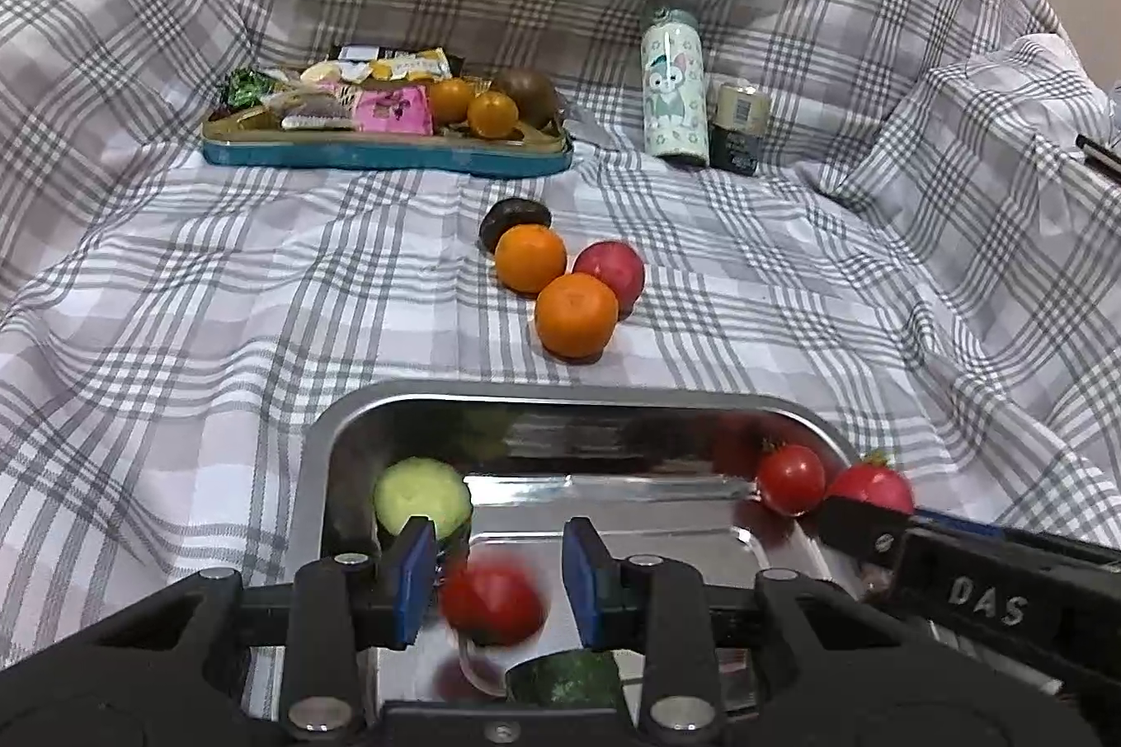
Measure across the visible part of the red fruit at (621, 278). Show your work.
Real size ~ 4.0 cm
Opposite edges: (589, 245), (640, 297)
Size in the image = sqrt((640 - 589)**2 + (297 - 245)**2) = 73 px
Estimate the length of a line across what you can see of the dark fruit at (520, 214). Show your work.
Real size ~ 4.2 cm
Opposite edges: (478, 235), (543, 203)
Size in the image = sqrt((543 - 478)**2 + (235 - 203)**2) = 72 px
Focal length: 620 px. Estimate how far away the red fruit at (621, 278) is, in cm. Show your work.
Depth = focal length * real size / size in the image = 620 * 4.0 / 73 = 34.0 cm
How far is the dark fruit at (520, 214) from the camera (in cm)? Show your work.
Depth = focal length * real size / size in the image = 620 * 4.2 / 72 = 36.2 cm
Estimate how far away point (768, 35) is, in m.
0.534
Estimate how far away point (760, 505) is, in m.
0.276
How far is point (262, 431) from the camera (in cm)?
23.4
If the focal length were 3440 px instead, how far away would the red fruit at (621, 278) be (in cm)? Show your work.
Depth = focal length * real size / size in the image = 3440 * 4.0 / 73 = 188.5 cm
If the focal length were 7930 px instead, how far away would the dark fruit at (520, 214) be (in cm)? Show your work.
Depth = focal length * real size / size in the image = 7930 * 4.2 / 72 = 462.6 cm
